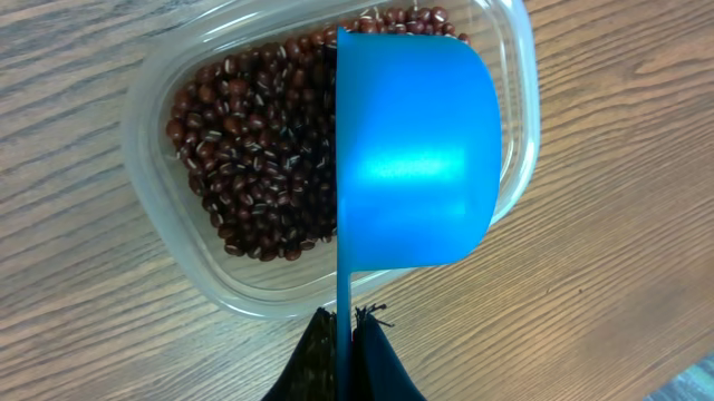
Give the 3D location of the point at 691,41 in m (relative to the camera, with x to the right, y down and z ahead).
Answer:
(0.267, -0.125, 0.285)

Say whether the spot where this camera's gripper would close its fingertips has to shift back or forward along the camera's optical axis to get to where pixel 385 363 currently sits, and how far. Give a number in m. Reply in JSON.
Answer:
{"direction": "back", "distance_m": 0.030}

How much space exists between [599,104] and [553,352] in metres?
0.239

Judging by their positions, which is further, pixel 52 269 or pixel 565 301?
pixel 565 301

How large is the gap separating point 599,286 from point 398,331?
218mm

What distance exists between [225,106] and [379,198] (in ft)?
0.253

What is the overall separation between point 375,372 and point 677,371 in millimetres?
611

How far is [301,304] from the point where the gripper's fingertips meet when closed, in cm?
14.5

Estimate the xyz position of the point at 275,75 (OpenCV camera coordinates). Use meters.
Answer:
(-0.032, -0.050, 0.145)

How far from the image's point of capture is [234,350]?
227mm

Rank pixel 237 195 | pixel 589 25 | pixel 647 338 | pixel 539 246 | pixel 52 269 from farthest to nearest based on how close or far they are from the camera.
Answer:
pixel 647 338 > pixel 539 246 > pixel 589 25 > pixel 52 269 > pixel 237 195

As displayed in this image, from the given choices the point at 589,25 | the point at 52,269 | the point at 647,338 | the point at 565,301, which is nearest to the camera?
the point at 52,269

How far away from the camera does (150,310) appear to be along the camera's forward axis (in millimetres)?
200

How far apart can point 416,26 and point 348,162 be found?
0.095 m

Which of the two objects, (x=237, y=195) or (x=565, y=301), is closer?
(x=237, y=195)

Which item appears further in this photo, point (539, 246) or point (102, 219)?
point (539, 246)

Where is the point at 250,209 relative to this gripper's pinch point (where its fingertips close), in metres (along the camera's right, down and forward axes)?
(-0.044, -0.030, 0.061)

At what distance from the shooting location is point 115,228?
0.181 m

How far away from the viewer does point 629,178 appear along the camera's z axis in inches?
12.30

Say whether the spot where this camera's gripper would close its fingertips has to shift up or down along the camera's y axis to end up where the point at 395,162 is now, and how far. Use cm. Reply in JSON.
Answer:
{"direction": "up", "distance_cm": 4.5}

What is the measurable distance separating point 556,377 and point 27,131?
46.2 centimetres

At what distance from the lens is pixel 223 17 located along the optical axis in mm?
169

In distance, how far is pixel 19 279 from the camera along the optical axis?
0.173m

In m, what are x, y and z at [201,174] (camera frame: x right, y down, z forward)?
(-0.060, -0.010, 0.142)

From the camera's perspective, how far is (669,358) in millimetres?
447

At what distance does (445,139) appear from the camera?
0.100 m

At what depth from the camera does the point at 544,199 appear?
0.283 m
